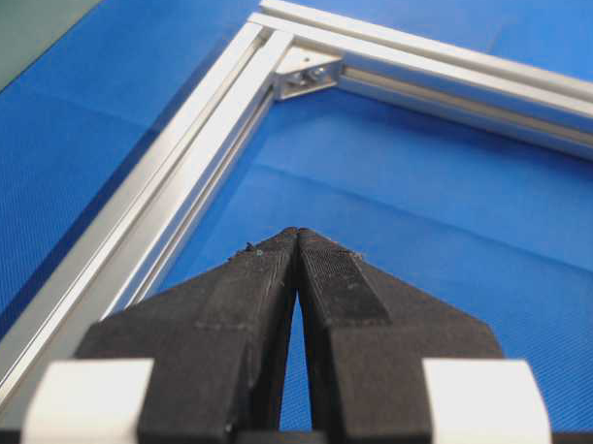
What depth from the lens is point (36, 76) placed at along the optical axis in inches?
13.97

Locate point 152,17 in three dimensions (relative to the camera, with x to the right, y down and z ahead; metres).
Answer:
(-0.093, -0.133, 0.399)

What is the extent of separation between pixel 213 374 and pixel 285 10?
1.097 feet

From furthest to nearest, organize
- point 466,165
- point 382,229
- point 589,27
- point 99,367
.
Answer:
point 589,27 → point 466,165 → point 382,229 → point 99,367

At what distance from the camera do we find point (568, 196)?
1.047 feet

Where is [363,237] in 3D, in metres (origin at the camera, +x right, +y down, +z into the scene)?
(0.032, 0.008, 0.293)

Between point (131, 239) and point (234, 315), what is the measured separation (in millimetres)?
188

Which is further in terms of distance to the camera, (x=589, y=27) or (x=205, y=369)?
(x=589, y=27)

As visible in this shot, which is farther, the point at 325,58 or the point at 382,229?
the point at 325,58

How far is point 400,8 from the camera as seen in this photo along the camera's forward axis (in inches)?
16.74

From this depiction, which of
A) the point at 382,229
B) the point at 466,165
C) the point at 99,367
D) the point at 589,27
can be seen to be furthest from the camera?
the point at 589,27

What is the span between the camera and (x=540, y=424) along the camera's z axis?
0.201 feet

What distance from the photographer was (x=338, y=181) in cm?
31.5

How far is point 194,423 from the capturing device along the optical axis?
0.198ft

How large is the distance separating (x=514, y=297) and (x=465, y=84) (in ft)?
0.405

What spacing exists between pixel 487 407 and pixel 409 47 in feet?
1.041

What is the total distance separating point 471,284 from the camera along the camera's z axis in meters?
0.279

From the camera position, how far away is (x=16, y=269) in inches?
10.62

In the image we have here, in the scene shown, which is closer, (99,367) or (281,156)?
(99,367)

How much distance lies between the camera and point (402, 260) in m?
0.286

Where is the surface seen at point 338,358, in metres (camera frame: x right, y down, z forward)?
(0.005, 0.015, 0.069)

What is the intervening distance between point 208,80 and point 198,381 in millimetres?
281

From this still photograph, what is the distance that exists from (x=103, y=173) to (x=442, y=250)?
17.1 centimetres
